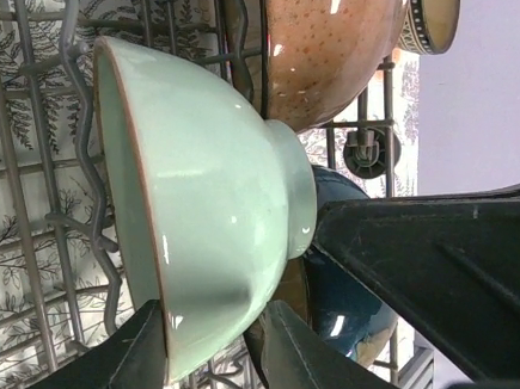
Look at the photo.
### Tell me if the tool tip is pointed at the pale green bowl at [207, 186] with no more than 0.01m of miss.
no

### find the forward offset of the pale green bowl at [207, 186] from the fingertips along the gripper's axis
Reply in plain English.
Ignoring sideways offset, the pale green bowl at [207, 186] is ahead of the fingertips along the gripper's axis by 0.014m.

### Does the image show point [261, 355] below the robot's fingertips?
Yes.

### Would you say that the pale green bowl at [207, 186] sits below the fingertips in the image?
No.

